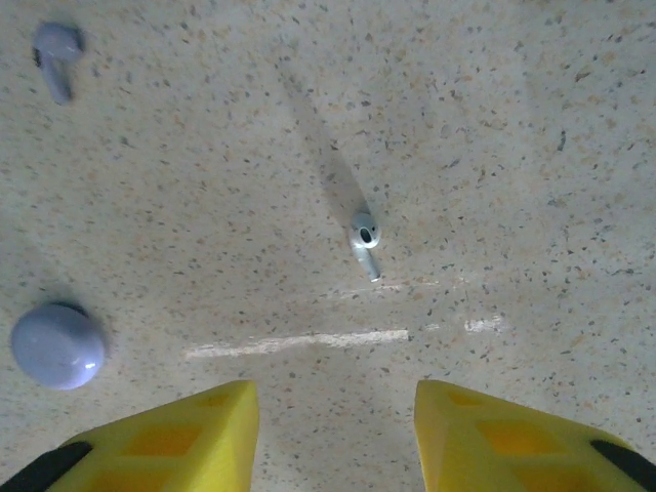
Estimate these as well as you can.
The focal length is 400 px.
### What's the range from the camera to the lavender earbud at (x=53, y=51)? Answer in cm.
About 16.8 centimeters from the camera.

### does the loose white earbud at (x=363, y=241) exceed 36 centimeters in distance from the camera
no

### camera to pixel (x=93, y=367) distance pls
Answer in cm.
Maybe 21.7 centimeters.

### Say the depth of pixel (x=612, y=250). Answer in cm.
Looks like 17.1 centimeters.

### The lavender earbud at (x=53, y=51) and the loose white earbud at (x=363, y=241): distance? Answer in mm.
approx 153 millimeters

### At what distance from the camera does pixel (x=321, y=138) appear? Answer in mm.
About 174 millimeters.

